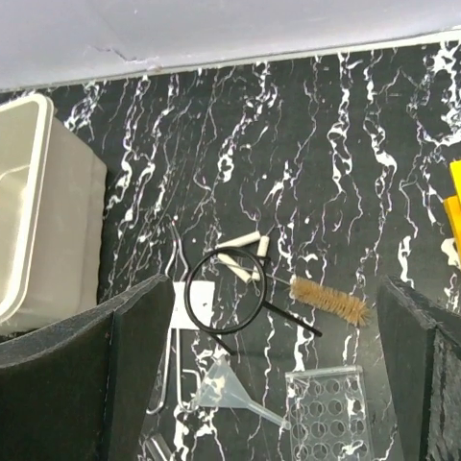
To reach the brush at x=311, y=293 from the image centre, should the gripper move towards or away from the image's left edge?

Away from

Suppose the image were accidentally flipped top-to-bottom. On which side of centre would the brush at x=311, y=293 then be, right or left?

Right

